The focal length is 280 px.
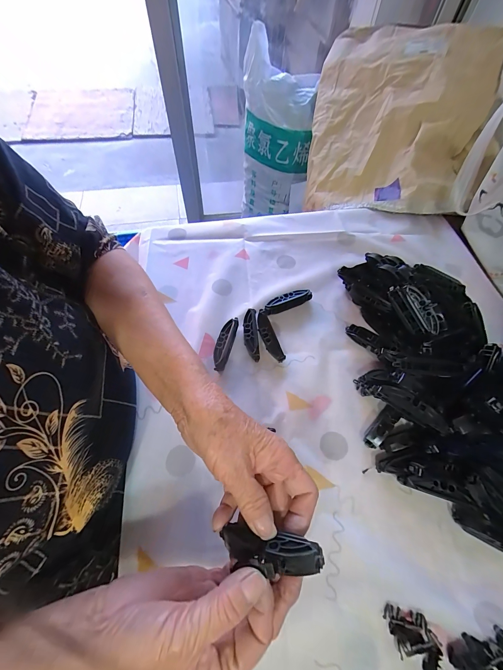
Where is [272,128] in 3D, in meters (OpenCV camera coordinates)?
(0.064, -0.617, 0.827)

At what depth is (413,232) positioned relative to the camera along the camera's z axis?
0.508 metres

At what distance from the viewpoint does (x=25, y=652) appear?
17.4cm

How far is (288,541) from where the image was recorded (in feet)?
0.649

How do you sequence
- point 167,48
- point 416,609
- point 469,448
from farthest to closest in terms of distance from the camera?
point 167,48, point 469,448, point 416,609

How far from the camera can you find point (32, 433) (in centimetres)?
21.4

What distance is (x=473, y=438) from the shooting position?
0.302 m

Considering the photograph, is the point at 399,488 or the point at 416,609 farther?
the point at 399,488

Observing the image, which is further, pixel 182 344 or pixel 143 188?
pixel 143 188

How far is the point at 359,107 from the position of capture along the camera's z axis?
0.634 m

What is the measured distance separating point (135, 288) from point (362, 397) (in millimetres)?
300

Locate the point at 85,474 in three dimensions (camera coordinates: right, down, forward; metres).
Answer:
(-0.151, 0.127, 0.251)

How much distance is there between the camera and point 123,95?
1868mm

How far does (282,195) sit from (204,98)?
4.940 ft

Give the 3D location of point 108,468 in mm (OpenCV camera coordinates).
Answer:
(-140, 131, 272)

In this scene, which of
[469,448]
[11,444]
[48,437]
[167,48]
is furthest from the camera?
[167,48]

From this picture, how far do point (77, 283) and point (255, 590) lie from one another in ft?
0.964

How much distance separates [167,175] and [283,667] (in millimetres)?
1787

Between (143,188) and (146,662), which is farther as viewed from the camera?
(143,188)

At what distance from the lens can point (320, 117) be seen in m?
0.692

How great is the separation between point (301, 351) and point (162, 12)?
0.956 m

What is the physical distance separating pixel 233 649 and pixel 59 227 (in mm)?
345

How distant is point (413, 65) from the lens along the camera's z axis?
60.8cm
